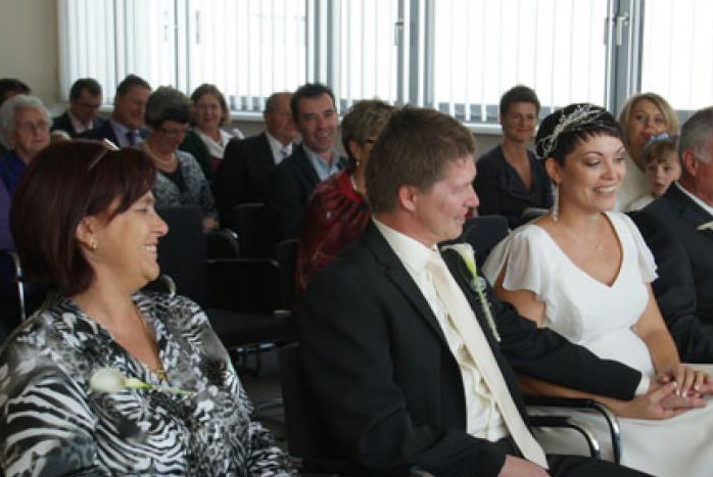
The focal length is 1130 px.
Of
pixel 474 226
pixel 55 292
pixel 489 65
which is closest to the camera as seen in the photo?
pixel 55 292

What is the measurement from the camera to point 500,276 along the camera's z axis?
106 inches

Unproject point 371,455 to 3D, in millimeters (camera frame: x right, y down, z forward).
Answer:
(27, 391, 2042)

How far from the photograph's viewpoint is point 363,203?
376cm

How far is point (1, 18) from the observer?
10.1m

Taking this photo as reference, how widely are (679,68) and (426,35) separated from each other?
76.5 inches

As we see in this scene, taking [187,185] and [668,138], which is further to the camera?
[187,185]

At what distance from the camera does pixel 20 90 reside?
6.29 meters

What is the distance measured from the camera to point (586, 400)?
2.44 meters

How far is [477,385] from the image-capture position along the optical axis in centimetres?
224

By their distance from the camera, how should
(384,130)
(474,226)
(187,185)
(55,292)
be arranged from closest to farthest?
(55,292) < (384,130) < (474,226) < (187,185)

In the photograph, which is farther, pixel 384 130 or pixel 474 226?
pixel 474 226

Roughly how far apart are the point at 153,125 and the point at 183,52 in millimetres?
3941

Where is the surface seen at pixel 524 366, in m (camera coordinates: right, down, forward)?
(0.37, 0.28, 2.51)

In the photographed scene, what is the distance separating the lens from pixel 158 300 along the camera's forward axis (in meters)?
2.05

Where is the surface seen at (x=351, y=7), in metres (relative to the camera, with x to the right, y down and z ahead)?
(-0.03, -1.62, 7.99)

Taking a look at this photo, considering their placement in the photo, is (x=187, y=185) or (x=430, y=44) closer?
(x=187, y=185)

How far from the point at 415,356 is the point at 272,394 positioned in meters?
3.12

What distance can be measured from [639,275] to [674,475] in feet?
1.66

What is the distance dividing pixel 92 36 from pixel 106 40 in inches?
7.6

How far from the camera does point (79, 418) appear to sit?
171 centimetres

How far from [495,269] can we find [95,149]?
112 cm

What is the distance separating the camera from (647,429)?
98.8 inches
